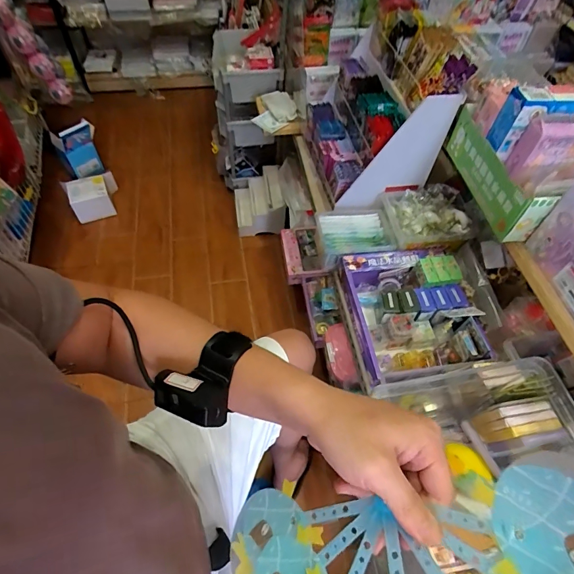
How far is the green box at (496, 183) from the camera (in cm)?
72.8
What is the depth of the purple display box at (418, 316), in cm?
81.4
